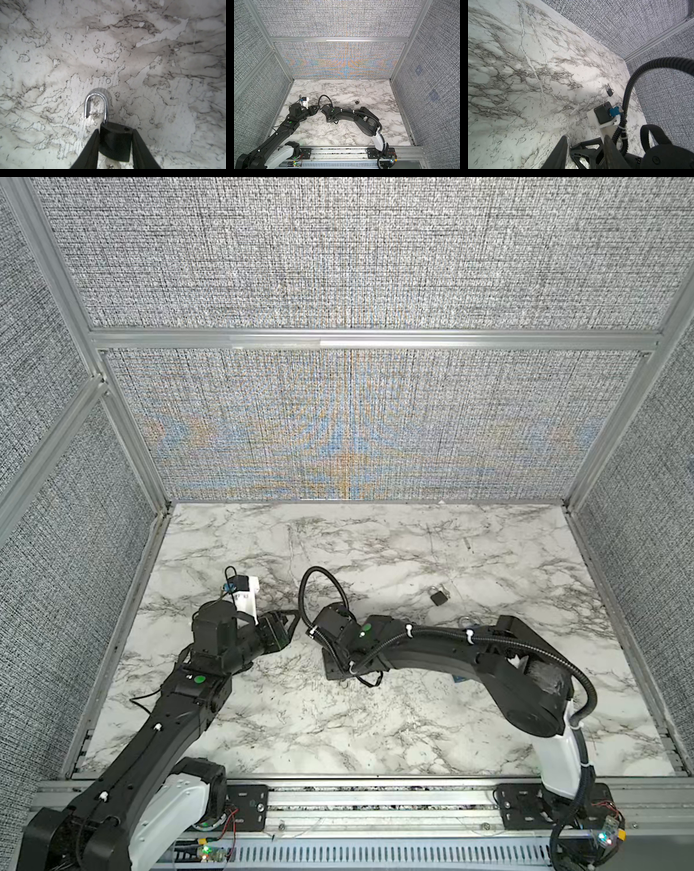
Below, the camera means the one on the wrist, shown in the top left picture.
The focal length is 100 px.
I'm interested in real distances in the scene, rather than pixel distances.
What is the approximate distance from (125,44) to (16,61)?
0.12m

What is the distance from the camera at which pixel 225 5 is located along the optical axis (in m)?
0.07

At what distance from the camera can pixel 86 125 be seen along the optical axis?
0.11m

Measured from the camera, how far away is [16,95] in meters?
0.12

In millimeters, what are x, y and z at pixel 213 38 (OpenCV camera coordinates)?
(87, -37, 77)

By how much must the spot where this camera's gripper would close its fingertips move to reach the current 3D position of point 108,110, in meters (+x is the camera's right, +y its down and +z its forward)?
(-0.007, -0.023, 0.003)

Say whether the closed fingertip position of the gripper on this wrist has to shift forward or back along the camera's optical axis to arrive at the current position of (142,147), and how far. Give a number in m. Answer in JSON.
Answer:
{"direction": "back", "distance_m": 0.026}

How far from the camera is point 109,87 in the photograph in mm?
97

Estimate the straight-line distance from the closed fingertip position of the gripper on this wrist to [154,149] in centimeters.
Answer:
4.3

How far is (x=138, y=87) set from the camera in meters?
0.09

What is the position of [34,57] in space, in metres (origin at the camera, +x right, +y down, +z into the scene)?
(-0.086, -0.028, 0.106)

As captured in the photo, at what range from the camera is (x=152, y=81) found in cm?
8.9

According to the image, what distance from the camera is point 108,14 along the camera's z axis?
0.289 feet

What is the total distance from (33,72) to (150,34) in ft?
0.42

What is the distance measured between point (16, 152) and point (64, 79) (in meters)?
0.11

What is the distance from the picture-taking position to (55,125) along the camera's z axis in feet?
0.37

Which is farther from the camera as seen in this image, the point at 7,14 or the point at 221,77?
the point at 7,14

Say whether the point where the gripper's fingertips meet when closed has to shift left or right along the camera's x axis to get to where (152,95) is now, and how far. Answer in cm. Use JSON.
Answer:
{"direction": "right", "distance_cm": 3.5}

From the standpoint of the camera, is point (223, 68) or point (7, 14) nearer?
point (223, 68)

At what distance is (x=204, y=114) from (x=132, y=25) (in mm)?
103

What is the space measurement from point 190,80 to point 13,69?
188 mm

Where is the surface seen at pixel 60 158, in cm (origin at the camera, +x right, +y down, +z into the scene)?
(-6.2, 8.2, 11.8)

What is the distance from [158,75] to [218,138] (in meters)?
0.08

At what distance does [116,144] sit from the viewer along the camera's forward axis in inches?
3.47
